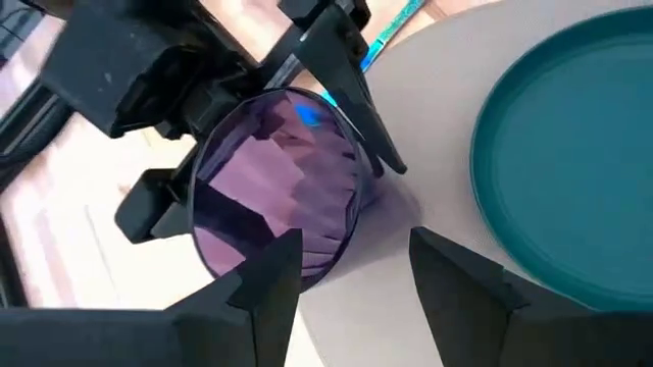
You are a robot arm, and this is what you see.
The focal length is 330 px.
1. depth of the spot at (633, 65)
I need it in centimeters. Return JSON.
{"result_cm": 22.9}
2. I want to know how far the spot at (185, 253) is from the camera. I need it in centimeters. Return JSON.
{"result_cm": 35.7}
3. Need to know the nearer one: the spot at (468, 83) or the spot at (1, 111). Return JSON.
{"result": "spot at (468, 83)"}
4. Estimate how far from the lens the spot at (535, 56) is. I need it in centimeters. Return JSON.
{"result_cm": 24.2}
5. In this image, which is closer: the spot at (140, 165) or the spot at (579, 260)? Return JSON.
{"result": "spot at (579, 260)"}
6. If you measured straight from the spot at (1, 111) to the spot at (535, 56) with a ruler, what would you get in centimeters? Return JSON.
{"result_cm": 73.0}
